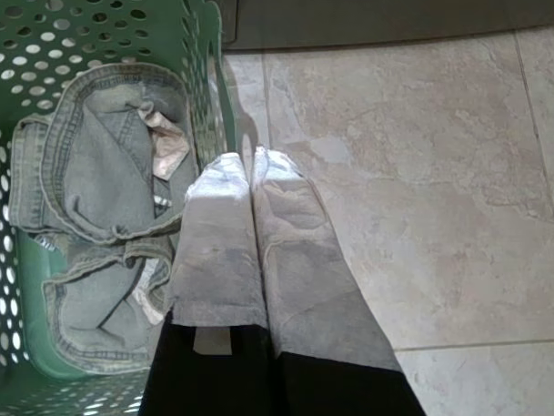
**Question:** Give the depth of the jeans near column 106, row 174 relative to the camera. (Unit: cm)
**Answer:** Around 65.8 centimeters.

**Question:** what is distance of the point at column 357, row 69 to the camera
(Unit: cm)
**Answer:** It's about 77.7 centimeters away.

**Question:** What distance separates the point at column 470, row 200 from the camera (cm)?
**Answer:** 74.6 centimeters or so.

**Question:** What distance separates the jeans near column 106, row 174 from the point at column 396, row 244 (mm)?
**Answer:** Just about 352 millimeters.

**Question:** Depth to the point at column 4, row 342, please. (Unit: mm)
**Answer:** The camera is 578 millimeters from the point at column 4, row 342.

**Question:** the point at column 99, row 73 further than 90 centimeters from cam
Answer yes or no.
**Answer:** no

